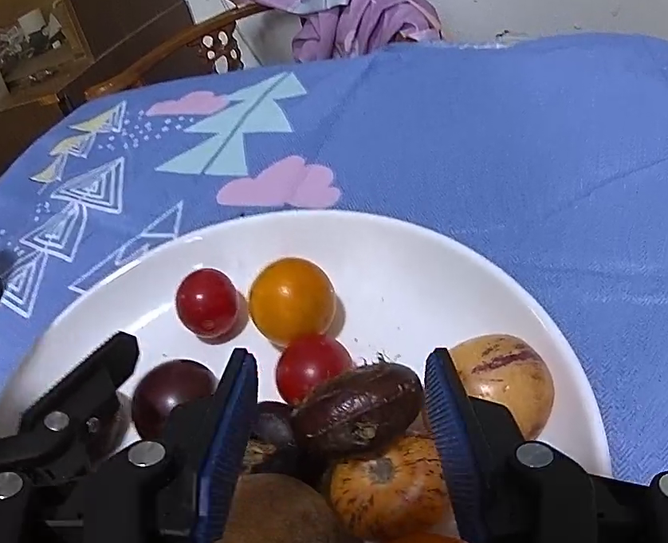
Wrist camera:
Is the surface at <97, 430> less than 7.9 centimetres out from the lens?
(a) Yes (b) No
b
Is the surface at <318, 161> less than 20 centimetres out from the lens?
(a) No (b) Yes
a
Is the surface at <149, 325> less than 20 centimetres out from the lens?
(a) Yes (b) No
b
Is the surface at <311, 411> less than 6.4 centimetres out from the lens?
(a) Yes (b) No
b
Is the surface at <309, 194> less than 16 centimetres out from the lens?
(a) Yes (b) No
b
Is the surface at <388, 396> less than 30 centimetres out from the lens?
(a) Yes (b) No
a
